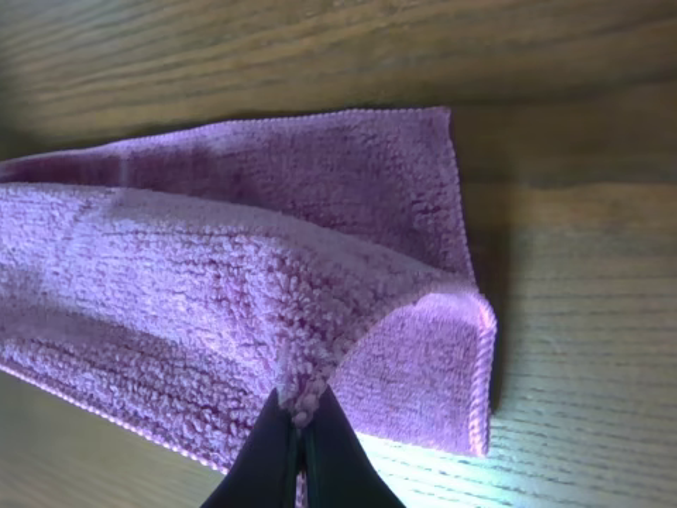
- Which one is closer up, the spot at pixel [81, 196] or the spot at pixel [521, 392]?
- The spot at pixel [521, 392], I think.
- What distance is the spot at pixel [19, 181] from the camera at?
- Looks like 245 millimetres.
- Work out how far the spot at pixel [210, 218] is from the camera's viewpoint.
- 162 millimetres or so.
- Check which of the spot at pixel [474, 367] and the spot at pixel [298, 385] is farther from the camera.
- The spot at pixel [474, 367] is the farther one.
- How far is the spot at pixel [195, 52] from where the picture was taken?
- The depth is 193 millimetres.
